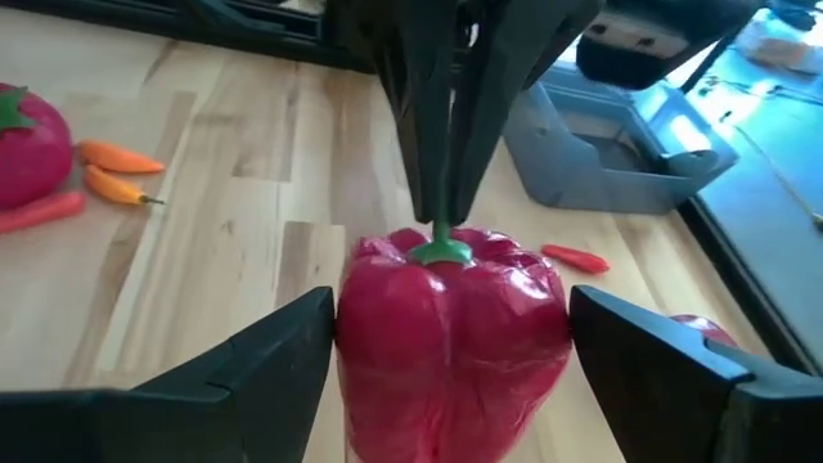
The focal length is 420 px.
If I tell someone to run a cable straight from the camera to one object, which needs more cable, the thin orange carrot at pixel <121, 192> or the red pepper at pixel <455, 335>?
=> the thin orange carrot
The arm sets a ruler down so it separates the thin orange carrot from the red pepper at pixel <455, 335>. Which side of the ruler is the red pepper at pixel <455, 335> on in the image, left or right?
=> right
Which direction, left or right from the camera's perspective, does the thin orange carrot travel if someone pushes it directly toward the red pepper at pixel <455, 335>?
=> right
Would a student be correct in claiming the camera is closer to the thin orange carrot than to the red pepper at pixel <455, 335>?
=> no
